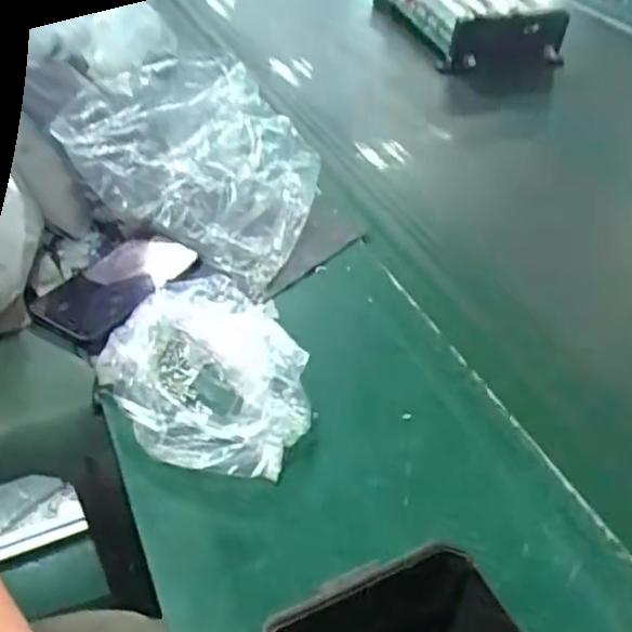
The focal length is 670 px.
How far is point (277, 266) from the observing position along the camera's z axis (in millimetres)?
661

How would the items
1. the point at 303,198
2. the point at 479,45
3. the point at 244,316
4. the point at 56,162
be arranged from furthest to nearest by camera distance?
the point at 479,45, the point at 303,198, the point at 56,162, the point at 244,316

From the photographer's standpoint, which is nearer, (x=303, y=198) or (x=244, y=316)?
(x=244, y=316)

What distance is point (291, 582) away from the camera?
419mm

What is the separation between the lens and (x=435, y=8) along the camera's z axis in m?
1.25

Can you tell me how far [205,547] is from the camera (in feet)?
1.44

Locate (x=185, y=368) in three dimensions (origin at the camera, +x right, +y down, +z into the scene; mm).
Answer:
(-106, 43, 545)

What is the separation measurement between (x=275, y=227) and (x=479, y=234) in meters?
0.72

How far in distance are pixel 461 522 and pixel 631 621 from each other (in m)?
0.11

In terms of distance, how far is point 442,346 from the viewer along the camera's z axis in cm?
58.4

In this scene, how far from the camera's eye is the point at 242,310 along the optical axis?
22.36 inches

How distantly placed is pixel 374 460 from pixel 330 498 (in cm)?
4.7

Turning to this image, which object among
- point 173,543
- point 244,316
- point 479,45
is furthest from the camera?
point 479,45

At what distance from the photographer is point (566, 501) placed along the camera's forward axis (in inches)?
18.27

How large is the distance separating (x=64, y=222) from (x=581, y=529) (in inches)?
21.17

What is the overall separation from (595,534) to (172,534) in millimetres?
283

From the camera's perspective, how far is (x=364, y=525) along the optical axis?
0.45m

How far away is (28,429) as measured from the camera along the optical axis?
1.726ft

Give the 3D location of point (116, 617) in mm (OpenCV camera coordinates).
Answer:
(-164, 248, 550)

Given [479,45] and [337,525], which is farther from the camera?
[479,45]

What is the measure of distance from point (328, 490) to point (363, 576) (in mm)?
119

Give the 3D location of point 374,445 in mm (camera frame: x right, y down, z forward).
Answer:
(44, 97, 504)

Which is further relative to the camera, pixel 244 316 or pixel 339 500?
pixel 244 316
